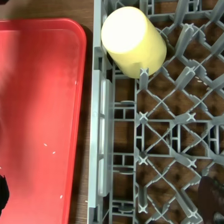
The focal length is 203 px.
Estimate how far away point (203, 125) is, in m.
0.297
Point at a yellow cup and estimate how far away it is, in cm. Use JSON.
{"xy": [133, 38], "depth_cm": 23.3}
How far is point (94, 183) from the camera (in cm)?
23.0
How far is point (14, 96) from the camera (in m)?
0.375
